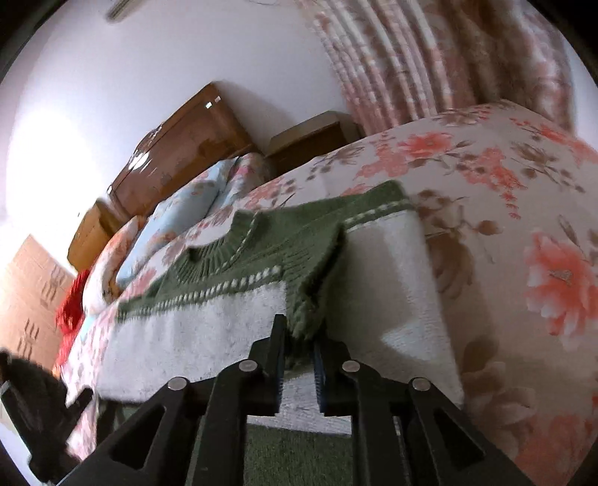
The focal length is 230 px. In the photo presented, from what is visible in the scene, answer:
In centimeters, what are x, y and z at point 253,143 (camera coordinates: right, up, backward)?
(-31.2, 84.2, -147.6)

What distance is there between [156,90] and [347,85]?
4.577 feet

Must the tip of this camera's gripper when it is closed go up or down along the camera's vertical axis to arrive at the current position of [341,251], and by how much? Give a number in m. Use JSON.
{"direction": "up", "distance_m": 0.043}

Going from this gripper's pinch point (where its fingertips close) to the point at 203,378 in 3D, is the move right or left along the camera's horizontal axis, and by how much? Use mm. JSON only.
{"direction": "left", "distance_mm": 68}

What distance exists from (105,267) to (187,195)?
0.63 meters

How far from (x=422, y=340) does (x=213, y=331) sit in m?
0.14

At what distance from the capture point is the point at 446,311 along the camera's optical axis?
0.363ft

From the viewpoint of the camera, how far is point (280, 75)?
44.98 inches

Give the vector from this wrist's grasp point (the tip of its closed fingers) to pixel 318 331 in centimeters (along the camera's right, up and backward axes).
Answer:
(0.9, 0.3, 2.6)

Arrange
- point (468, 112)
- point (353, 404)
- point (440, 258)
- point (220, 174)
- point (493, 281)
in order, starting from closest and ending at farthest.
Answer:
point (353, 404), point (493, 281), point (440, 258), point (468, 112), point (220, 174)

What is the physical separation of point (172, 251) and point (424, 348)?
42.5 centimetres

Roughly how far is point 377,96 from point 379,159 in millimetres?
625

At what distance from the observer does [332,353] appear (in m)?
0.09

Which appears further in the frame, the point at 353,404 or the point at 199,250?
the point at 199,250

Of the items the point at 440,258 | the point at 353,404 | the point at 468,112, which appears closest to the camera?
the point at 353,404

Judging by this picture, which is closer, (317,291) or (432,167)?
(317,291)

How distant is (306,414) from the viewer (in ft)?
0.33

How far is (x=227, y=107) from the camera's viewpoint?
1.26 m

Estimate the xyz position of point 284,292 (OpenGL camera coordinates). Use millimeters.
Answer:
(-9, -21, -148)

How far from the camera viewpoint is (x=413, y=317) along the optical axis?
10.0 cm

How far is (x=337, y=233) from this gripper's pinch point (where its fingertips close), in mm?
64

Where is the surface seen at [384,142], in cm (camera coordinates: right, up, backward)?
(11.6, 15.7, -26.1)

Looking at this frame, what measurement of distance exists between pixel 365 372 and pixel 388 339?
34mm

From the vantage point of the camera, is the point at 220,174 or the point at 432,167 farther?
the point at 220,174

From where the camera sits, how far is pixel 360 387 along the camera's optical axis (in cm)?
6.5

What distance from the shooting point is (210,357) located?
0.15m

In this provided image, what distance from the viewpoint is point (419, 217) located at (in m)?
0.16
